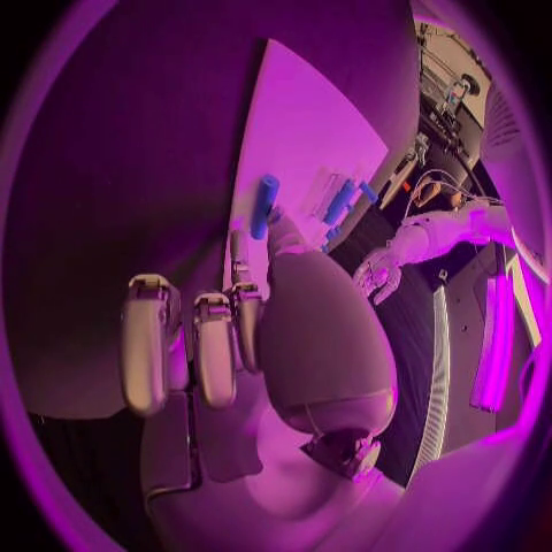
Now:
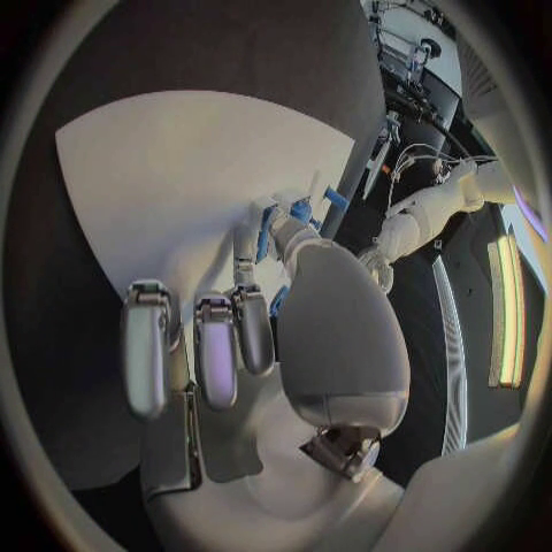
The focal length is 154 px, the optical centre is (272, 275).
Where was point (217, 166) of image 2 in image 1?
[319, 125]
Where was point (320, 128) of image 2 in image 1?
[371, 129]
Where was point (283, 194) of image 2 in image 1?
[339, 167]
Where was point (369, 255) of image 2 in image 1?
[380, 255]
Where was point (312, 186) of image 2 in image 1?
[354, 172]
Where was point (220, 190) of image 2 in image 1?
[314, 141]
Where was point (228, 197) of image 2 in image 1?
[315, 149]
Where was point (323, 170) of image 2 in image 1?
[364, 163]
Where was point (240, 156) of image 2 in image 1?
[330, 126]
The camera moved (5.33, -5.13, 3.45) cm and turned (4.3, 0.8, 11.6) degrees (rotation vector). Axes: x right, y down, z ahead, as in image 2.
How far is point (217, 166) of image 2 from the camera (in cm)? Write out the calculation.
Same point in image 1: (319, 125)
Lens distortion: too large to triangulate
Depth by eye: about 8.4 cm
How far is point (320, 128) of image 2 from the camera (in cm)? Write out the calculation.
Same point in image 1: (371, 129)
Lens distortion: too large to triangulate
Depth by eye: about 14.2 cm
